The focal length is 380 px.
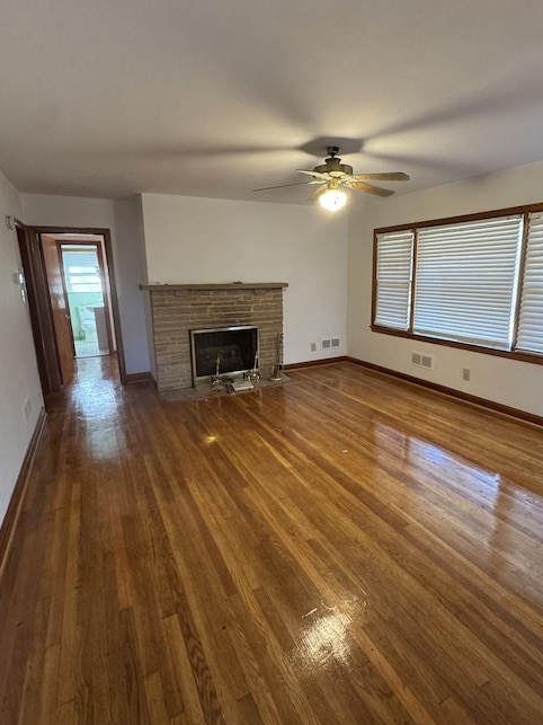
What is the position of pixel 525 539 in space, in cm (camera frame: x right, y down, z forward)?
(145, 100, 208)

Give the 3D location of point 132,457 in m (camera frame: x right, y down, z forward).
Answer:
(-1.13, 0.78, 3.25)

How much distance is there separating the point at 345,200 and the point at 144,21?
1.89m

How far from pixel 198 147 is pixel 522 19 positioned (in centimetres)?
215

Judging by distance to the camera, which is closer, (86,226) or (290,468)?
(290,468)

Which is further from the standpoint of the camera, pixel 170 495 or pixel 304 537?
pixel 170 495

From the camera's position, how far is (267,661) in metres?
1.52

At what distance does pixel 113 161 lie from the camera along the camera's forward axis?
3.26 meters

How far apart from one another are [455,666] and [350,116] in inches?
111

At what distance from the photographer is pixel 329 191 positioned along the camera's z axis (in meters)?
2.94

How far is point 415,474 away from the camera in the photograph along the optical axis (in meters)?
2.79

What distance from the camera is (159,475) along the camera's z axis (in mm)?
2945

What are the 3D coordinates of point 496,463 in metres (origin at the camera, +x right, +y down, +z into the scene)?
(1.79, 0.80, 2.89)

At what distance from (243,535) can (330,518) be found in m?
0.54

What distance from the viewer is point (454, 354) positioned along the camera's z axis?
429 cm

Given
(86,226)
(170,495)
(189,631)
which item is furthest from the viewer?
(86,226)

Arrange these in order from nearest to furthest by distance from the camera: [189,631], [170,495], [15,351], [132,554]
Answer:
1. [189,631]
2. [132,554]
3. [170,495]
4. [15,351]

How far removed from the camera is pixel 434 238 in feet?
14.4

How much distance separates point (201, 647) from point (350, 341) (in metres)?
4.99

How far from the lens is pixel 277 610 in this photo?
174cm

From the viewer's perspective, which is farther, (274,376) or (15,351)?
(274,376)

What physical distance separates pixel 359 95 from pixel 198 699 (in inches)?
110

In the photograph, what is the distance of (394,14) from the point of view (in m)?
1.35
